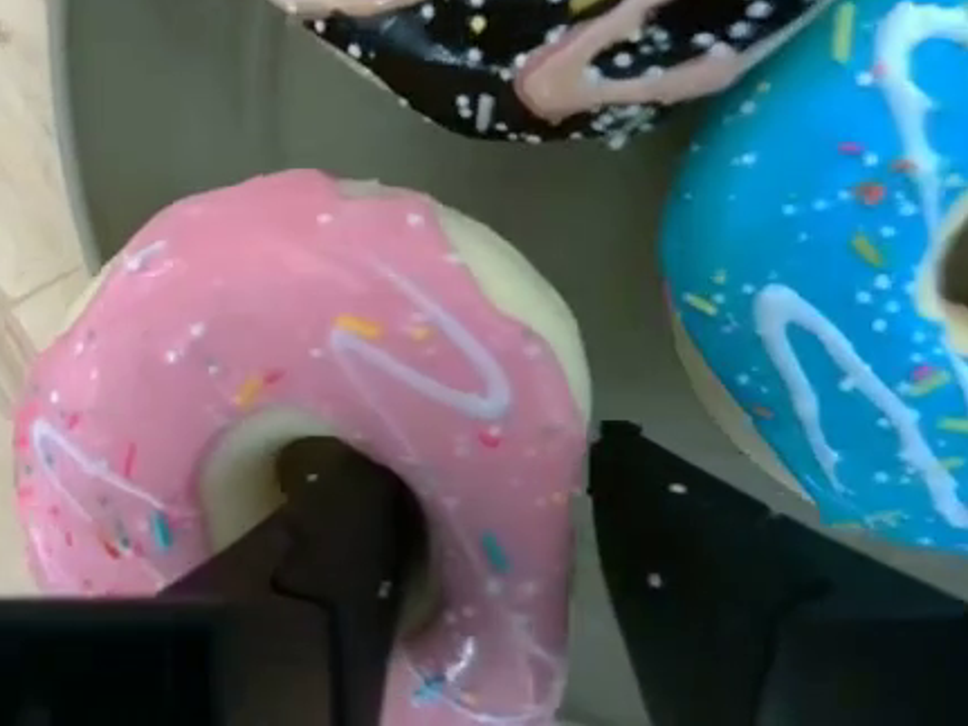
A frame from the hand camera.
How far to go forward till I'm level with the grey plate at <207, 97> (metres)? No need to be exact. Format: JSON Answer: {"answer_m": 0.03}
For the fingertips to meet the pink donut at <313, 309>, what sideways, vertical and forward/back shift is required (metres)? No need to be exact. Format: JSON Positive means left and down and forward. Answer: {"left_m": 0.02, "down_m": -0.03, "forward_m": -0.02}
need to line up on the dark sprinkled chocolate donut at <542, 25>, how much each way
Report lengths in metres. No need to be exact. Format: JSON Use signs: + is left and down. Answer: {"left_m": 0.00, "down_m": -0.06}
